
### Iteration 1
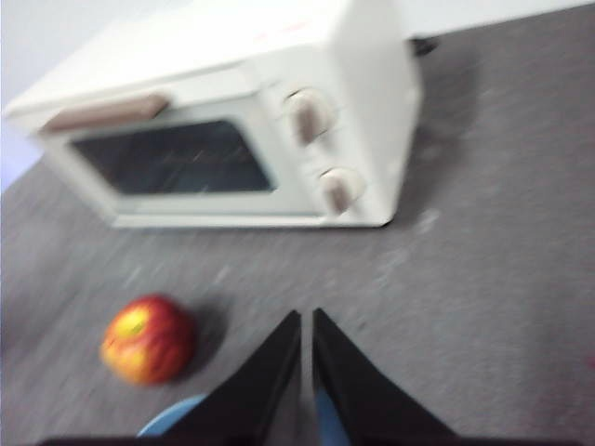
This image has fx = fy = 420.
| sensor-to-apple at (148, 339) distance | 13.3 in |
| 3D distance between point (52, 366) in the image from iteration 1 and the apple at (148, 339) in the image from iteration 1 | 6.9 in |
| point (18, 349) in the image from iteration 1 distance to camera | 18.6 in |

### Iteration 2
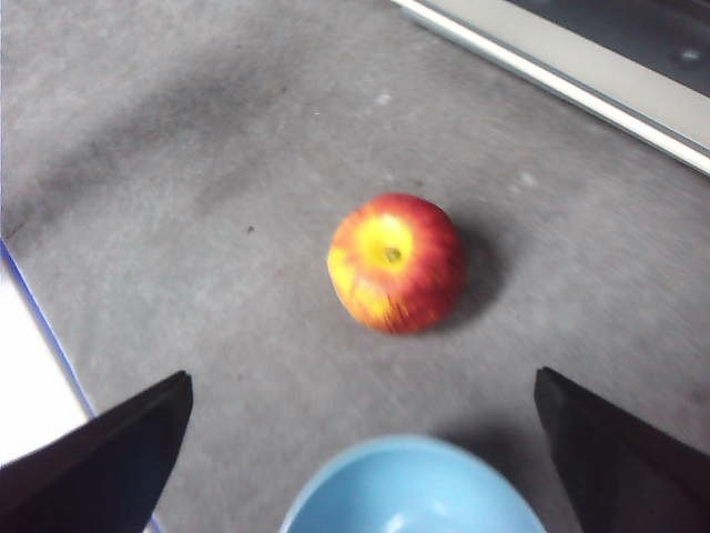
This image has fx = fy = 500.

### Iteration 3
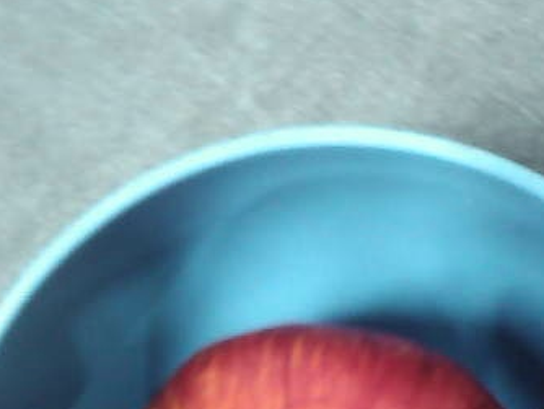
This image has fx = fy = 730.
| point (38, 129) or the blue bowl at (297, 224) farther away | point (38, 129) |

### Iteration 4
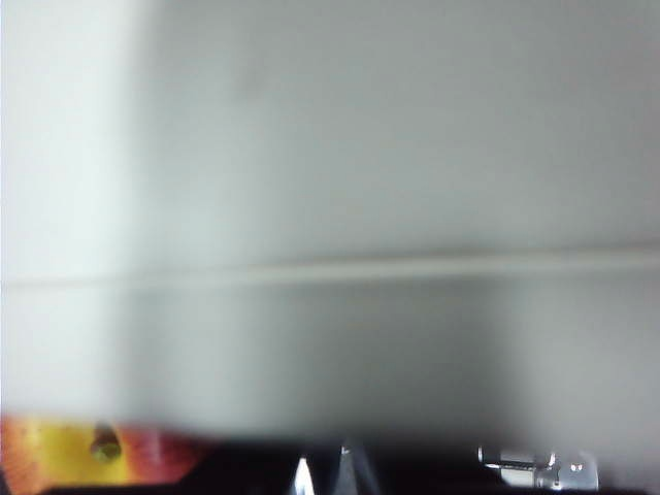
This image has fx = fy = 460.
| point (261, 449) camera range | 2.9 in |
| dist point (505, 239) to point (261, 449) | 5.3 in |
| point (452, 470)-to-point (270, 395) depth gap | 7.2 in |
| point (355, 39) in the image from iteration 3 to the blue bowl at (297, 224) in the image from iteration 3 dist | 2.3 in |
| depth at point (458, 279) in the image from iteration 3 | 5.4 in |
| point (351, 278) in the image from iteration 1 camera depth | 15.0 in |
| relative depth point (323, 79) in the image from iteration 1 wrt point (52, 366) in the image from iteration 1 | -6.1 in |
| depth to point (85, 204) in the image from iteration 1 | 26.2 in |
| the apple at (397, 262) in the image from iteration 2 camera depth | 9.8 in |
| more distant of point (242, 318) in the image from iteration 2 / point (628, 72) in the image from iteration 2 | point (242, 318) in the image from iteration 2 |
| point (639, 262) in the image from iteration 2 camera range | 11.0 in |
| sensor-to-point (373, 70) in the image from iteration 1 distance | 13.2 in |
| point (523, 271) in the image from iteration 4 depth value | 6.9 in |
